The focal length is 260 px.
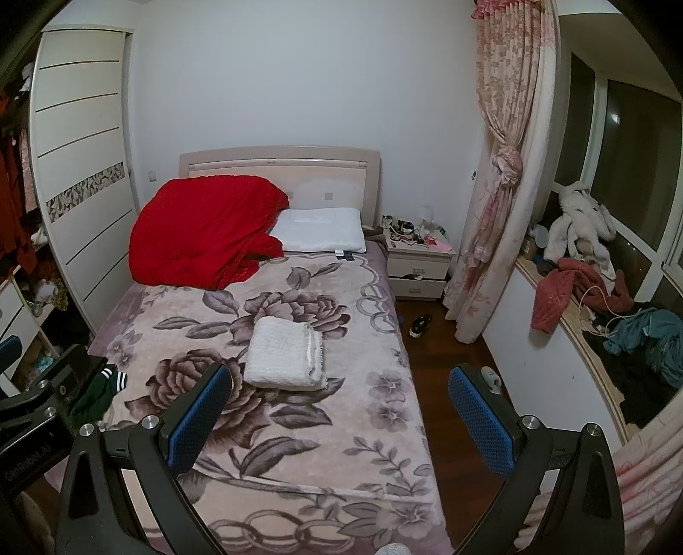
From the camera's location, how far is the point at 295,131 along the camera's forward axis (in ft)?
4.655

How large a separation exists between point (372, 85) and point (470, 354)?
70.54 inches

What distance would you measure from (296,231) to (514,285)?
126.1 cm

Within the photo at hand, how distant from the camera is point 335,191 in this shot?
159.7cm

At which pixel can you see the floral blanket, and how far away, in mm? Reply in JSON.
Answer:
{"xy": [342, 448], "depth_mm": 641}

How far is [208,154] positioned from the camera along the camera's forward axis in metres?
1.406

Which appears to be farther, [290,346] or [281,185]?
[281,185]

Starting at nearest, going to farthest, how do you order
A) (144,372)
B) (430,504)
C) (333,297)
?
(430,504)
(144,372)
(333,297)

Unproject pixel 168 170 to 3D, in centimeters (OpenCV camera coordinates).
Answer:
(-123.8, -88.2, 147.5)

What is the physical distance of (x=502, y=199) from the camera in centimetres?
104.5

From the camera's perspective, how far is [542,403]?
0.906m

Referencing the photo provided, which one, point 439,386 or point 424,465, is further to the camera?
point 439,386

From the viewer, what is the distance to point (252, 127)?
4.514ft

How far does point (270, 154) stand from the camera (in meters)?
1.441

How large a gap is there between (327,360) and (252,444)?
38.5 centimetres

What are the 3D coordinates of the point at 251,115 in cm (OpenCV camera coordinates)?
(-55.4, -111.0, 133.0)

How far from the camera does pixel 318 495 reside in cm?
52.1

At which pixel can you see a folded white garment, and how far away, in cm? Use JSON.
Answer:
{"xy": [286, 359], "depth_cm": 77.3}

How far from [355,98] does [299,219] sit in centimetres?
85.9
